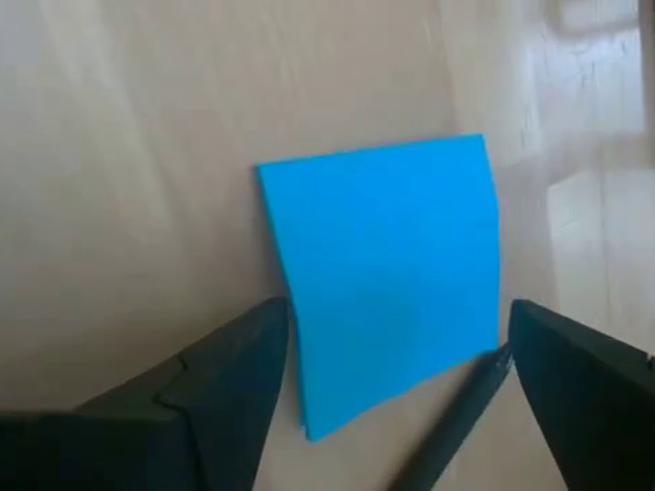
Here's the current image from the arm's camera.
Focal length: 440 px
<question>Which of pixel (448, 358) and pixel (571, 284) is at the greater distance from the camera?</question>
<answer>pixel (571, 284)</answer>
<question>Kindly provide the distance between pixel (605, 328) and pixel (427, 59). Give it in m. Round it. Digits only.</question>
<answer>0.16</answer>
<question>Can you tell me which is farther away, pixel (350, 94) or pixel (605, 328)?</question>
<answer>pixel (605, 328)</answer>
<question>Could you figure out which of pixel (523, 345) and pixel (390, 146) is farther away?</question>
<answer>pixel (390, 146)</answer>
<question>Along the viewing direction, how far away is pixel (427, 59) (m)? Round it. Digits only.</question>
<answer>0.13</answer>
